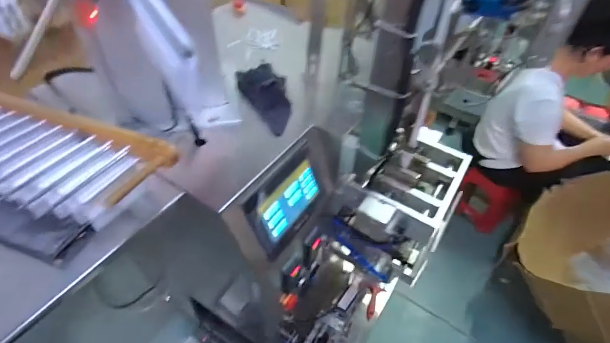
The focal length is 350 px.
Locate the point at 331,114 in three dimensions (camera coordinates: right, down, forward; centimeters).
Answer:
(6.9, -14.5, 88.3)

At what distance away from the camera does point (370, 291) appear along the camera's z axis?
1.305m

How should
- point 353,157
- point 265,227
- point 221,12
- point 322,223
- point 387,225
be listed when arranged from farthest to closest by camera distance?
point 221,12, point 322,223, point 387,225, point 353,157, point 265,227

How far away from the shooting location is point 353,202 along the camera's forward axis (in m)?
0.852

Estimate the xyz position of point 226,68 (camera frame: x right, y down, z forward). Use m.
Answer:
(-0.186, -0.243, 0.816)

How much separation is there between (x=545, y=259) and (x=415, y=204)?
0.830 metres

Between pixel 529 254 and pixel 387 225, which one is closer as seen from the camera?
pixel 387 225

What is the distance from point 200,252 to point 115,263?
0.316m

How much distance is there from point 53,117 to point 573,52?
153.0cm

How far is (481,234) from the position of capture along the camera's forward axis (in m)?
1.672

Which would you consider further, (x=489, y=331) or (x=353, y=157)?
(x=489, y=331)

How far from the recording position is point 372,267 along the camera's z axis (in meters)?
0.907

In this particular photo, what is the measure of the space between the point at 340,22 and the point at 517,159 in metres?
1.044

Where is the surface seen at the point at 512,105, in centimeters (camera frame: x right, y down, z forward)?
(80.9, -25.7, 134.5)

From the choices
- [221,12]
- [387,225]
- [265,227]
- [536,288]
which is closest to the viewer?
[265,227]

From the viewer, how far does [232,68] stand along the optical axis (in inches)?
32.45

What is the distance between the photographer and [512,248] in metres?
1.249

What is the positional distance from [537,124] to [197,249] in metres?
1.407

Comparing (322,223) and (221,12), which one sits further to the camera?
(221,12)

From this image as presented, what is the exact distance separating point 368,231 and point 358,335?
2.051 feet

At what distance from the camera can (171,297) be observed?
4.543 ft

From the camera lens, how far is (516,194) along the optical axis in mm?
1451

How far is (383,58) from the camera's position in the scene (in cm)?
54.8
